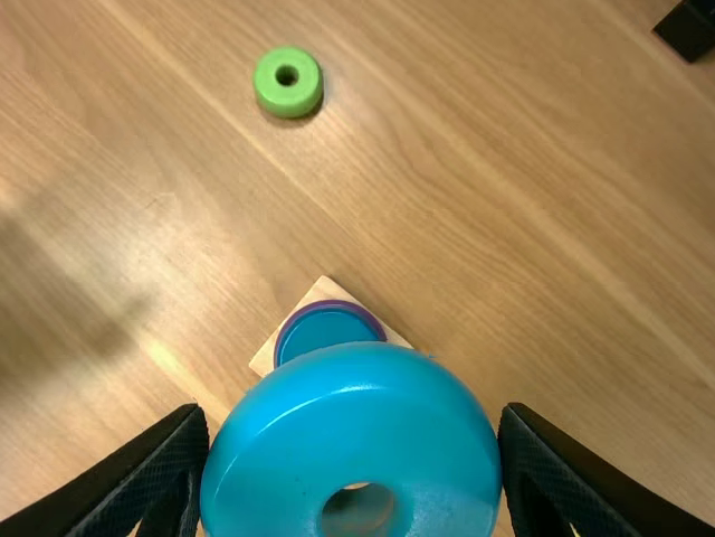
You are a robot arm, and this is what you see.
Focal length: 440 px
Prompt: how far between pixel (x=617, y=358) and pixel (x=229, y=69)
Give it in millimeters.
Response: 378 millimeters.

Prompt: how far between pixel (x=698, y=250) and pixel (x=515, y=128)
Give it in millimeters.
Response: 177 millimeters.

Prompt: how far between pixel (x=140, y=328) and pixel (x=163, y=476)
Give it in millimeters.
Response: 273 millimeters.

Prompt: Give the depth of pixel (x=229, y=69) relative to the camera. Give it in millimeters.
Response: 339 millimeters.

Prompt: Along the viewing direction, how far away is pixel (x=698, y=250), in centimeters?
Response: 34.4 centimeters.

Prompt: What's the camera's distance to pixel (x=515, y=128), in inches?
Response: 13.6 inches.

